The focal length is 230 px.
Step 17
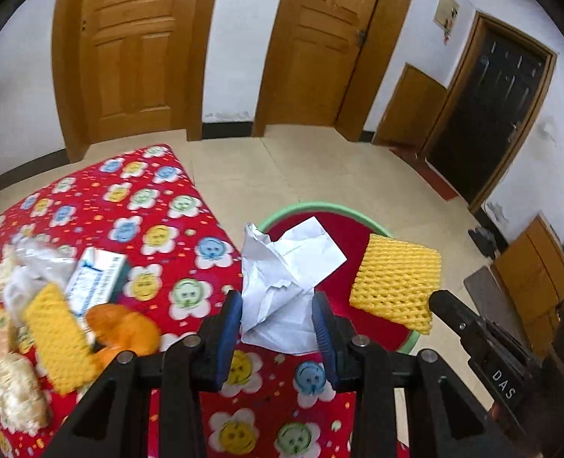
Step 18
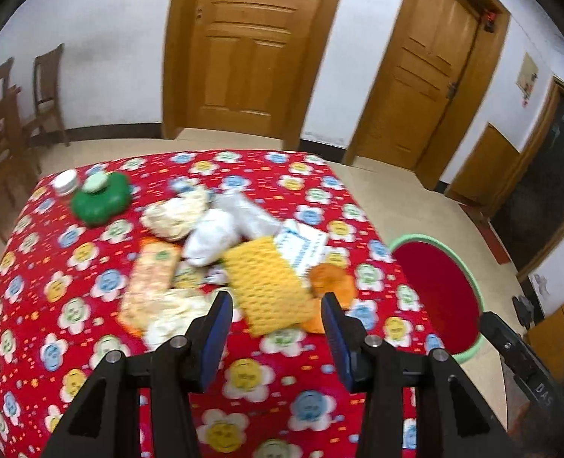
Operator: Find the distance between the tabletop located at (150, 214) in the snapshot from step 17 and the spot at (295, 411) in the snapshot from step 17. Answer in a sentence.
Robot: The estimated distance from the spot at (295, 411) in the snapshot from step 17 to the tabletop located at (150, 214) in the snapshot from step 17 is 9.3 in.
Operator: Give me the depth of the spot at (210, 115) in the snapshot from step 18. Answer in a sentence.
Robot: The spot at (210, 115) in the snapshot from step 18 lies at roughly 60.6 in from the camera.
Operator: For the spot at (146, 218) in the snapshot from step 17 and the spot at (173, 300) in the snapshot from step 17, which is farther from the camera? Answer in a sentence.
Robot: Between the spot at (146, 218) in the snapshot from step 17 and the spot at (173, 300) in the snapshot from step 17, the one lying at greater depth is the spot at (146, 218) in the snapshot from step 17.
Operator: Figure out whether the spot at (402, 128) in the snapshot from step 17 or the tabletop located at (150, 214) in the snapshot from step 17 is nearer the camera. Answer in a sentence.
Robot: Of the tabletop located at (150, 214) in the snapshot from step 17 and the spot at (402, 128) in the snapshot from step 17, nearest the camera position is the tabletop located at (150, 214) in the snapshot from step 17.
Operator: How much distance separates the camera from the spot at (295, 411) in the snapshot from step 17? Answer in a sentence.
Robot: The photo places the spot at (295, 411) in the snapshot from step 17 at a depth of 5.1 in.
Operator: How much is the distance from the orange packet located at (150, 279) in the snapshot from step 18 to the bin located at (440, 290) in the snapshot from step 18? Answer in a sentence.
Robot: The bin located at (440, 290) in the snapshot from step 18 lies at a distance from the orange packet located at (150, 279) in the snapshot from step 18 of about 20.1 in.
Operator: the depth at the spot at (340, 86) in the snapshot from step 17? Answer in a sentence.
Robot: Seen from the camera, the spot at (340, 86) in the snapshot from step 17 lies at a depth of 67.0 in.
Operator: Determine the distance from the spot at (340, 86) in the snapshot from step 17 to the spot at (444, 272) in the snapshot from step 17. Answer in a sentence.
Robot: The 3D distance between the spot at (340, 86) in the snapshot from step 17 and the spot at (444, 272) in the snapshot from step 17 comes to 65.4 in.
